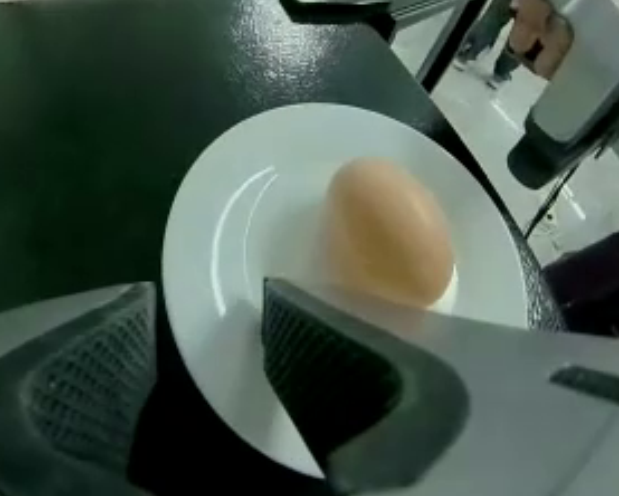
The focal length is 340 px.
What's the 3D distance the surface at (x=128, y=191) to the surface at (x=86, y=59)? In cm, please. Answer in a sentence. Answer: That's roughly 10.8 centimetres.
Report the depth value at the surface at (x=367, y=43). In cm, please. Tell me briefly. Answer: About 25.4 centimetres.
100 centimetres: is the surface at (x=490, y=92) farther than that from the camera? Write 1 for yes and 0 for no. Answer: 1
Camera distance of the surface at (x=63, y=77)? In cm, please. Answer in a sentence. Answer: It's roughly 15.2 centimetres from the lens.
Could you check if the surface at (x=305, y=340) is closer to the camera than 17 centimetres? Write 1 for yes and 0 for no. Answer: 1
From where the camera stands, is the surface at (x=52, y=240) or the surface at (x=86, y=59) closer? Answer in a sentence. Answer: The surface at (x=52, y=240) is closer to the camera.
